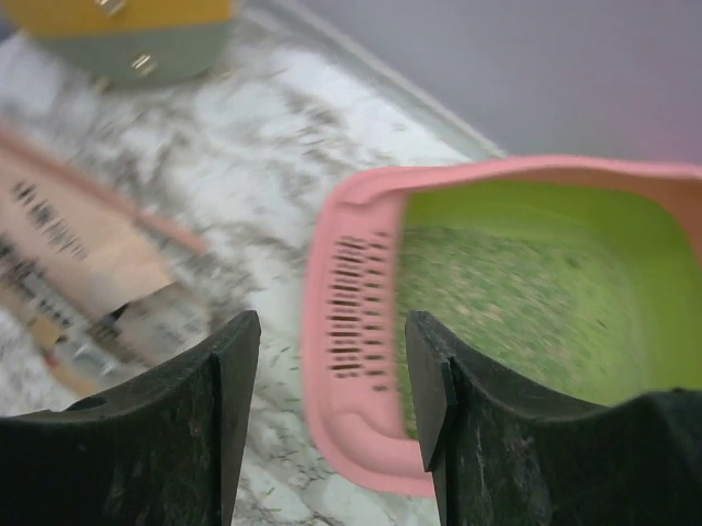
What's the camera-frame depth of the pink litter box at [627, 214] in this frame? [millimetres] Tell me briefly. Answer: Estimated at 420 millimeters.
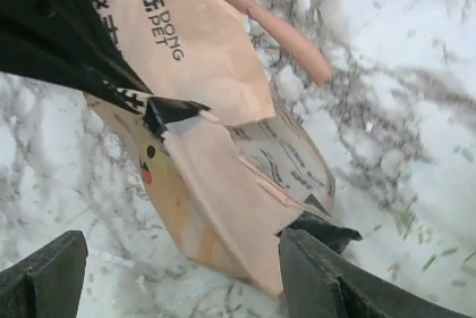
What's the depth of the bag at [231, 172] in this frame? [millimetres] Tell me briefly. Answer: Estimated at 201 millimeters.
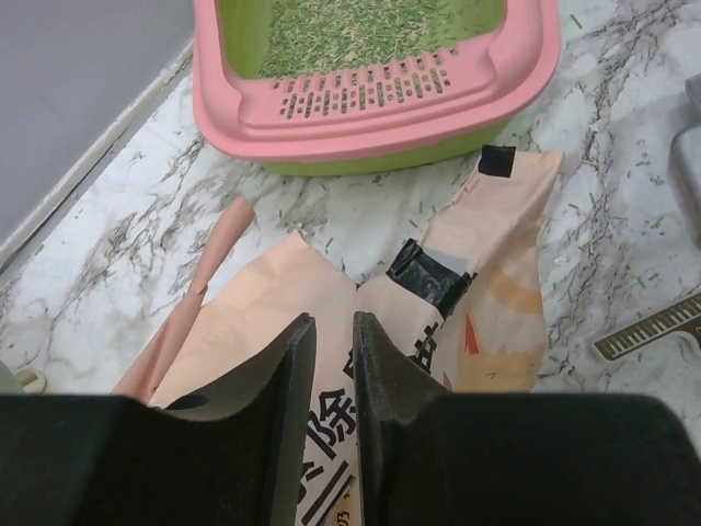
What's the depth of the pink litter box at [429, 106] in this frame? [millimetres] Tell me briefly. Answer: Estimated at 286 millimeters.
